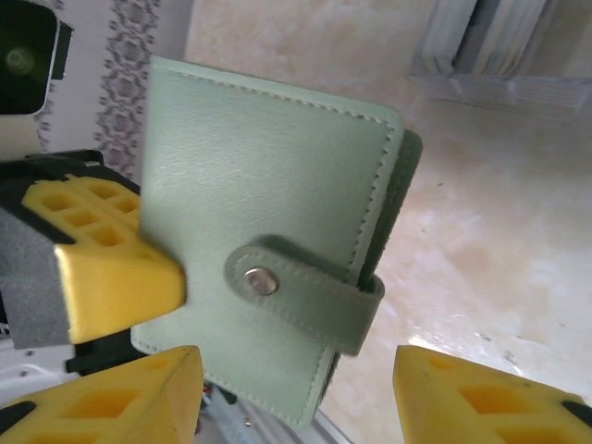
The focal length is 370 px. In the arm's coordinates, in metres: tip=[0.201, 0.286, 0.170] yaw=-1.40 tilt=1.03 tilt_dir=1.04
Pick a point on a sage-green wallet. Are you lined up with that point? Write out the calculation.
Sage-green wallet: at (276, 182)
Where the gripper would land if lowered vertically: (336, 356)
Error right in the picture ≈ -0.003 m
Error up in the picture ≈ 0.047 m
Picture right, in the arm's axes = (cos(yaw), sin(yaw)) = (cos(-1.40), sin(-1.40)) = (0.170, -0.985)
Picture up, in the arm's axes = (-sin(yaw), cos(yaw)) = (0.985, 0.170)
Move = error right * picture right + error up * picture up = -0.003 * (0.170, -0.985) + 0.047 * (0.985, 0.170) = (0.046, 0.011) m
Target = tip + move = (0.201, 0.286) + (0.046, 0.011) = (0.247, 0.297) m
Length of the move = sqrt(0.046^2 + 0.011^2) = 0.047 m
Lined up (within 0.02 m)? 0.047 >= 0.02, so no
